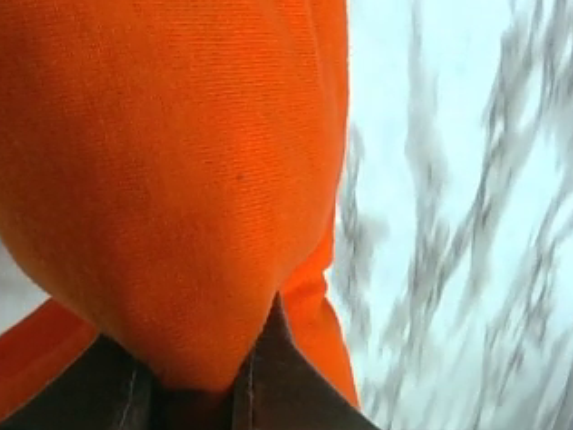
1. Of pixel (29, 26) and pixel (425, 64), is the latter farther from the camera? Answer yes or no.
yes
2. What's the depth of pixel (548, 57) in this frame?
40.8 centimeters
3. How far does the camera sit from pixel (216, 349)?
9.9 centimeters
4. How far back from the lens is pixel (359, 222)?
35.8 centimeters
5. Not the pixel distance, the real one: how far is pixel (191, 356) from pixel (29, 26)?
4.8 centimeters
